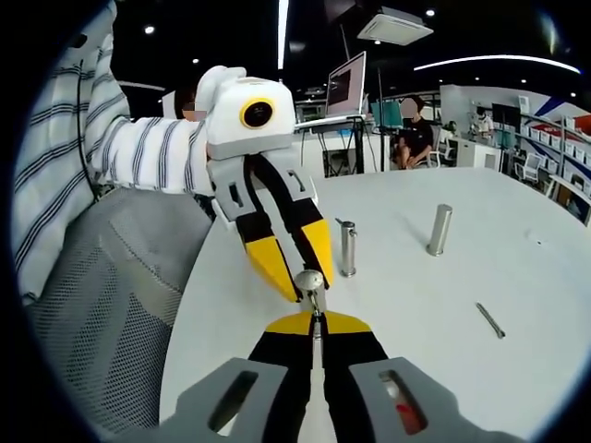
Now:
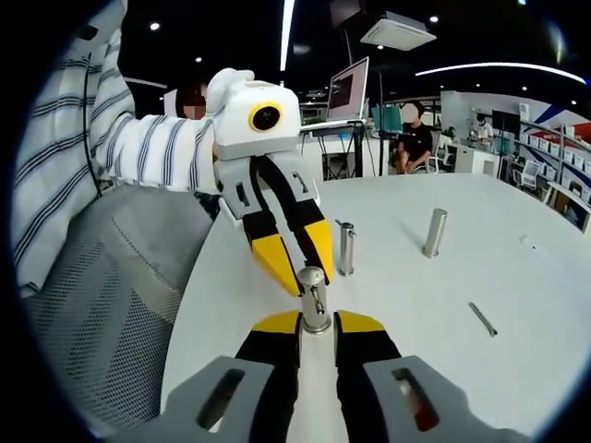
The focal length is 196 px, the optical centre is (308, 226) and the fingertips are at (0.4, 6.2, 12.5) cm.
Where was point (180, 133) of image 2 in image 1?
[174, 134]
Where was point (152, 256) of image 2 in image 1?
[151, 258]
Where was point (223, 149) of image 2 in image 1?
[215, 148]
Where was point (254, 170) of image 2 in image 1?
[248, 169]
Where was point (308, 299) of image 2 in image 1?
[306, 304]
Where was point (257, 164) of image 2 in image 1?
[251, 163]
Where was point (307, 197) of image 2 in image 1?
[305, 195]
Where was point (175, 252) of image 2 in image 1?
[175, 253]
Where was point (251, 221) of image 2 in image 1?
[245, 223]
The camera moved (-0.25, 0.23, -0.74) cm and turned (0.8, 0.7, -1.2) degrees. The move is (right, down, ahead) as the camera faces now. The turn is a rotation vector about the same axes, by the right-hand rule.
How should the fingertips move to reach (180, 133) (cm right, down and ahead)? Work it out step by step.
Same point in image 1: (174, 134)
Lens distortion: too large to triangulate
Depth by eye ≈ 19.5 cm
Right of the camera ≈ -16.8 cm
Down from the camera ≈ -12.2 cm
Offset = (right, down, depth) − fingertips = (-16.8, -12.2, 19.5) − (0.4, 6.2, 12.5) = (-17.2, -18.4, 7.0) cm
Would closing now pinch that exact spot? no
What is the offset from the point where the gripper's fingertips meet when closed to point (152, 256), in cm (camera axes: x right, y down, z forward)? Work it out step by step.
Same point in image 1: (151, 258)
Lens distortion: too large to triangulate
Depth by eye ≈ 22.9 cm
Right of the camera ≈ -24.0 cm
Down from the camera ≈ 4.6 cm
Offset = (right, down, depth) − fingertips = (-24.0, 4.6, 22.9) − (0.4, 6.2, 12.5) = (-24.4, -1.6, 10.4) cm
Would closing now pinch that exact spot? no
